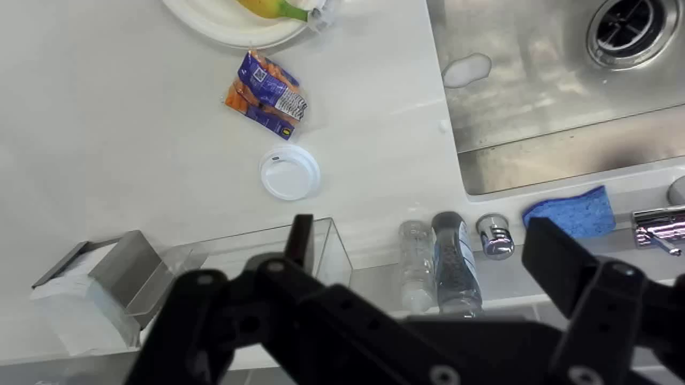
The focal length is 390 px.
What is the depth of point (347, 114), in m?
0.517
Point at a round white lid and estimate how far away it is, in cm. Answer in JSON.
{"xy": [290, 172], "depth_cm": 56.3}
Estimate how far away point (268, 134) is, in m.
0.549
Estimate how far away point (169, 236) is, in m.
0.689
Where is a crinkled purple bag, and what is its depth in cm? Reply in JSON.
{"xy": [273, 93], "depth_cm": 47.4}
